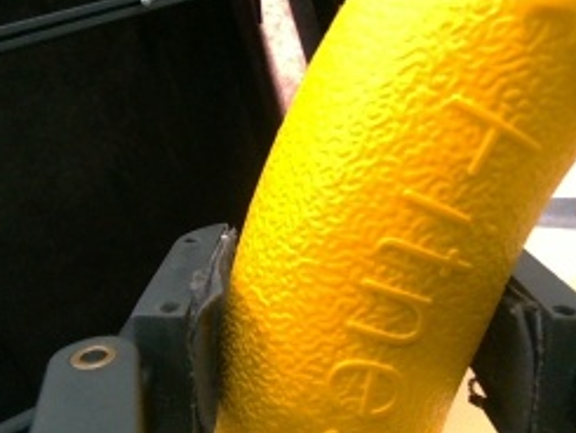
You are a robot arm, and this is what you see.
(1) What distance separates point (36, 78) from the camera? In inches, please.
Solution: 38.6
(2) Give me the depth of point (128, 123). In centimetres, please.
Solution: 109.9
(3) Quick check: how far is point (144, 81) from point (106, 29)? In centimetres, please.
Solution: 12.2
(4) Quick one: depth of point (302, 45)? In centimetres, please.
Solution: 141.4
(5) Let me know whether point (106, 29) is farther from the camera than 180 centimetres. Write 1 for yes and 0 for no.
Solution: 0
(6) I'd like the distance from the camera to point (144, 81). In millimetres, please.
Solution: 1114
